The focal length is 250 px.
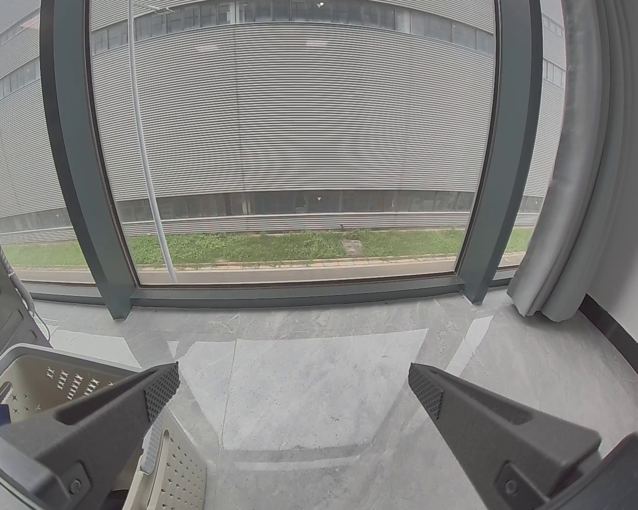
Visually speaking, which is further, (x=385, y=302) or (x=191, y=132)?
(x=385, y=302)

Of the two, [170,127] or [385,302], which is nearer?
[170,127]

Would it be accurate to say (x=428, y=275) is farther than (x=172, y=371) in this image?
Yes

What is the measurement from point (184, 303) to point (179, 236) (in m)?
0.267

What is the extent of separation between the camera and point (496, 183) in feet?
2.651

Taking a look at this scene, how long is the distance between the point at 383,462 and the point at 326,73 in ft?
3.416

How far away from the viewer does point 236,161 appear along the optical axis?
0.724 m

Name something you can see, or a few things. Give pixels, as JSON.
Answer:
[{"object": "pale curtain", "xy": [572, 162]}]

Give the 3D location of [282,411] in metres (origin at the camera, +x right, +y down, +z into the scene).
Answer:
(-0.087, 0.411, 0.584)

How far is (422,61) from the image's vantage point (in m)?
0.644

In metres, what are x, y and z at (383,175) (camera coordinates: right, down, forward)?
(0.228, -0.272, 0.828)

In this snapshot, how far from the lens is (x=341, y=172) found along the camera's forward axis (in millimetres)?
800

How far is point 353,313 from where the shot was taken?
931 millimetres

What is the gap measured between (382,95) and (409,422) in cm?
93.9

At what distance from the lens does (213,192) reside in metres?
0.763

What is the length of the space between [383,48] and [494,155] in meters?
0.556

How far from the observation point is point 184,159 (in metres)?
0.690

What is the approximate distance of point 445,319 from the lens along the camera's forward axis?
91.0 centimetres
